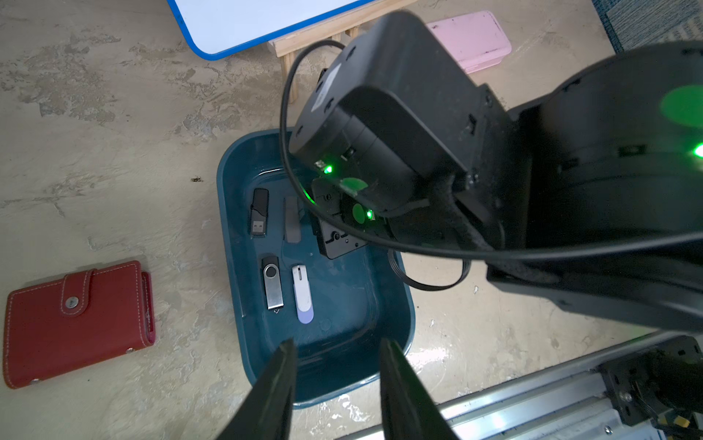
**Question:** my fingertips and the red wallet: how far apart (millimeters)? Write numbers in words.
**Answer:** Two hundred seventy-two millimetres.

